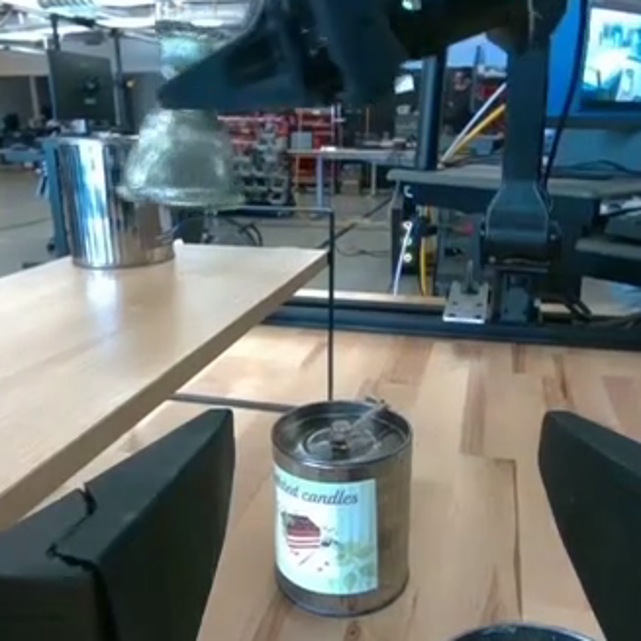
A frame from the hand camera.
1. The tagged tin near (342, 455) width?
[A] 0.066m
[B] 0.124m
[A] 0.066m
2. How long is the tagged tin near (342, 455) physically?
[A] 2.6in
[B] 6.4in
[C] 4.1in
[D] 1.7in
[C] 4.1in
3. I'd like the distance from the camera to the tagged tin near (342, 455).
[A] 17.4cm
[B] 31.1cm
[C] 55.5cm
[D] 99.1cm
[B] 31.1cm
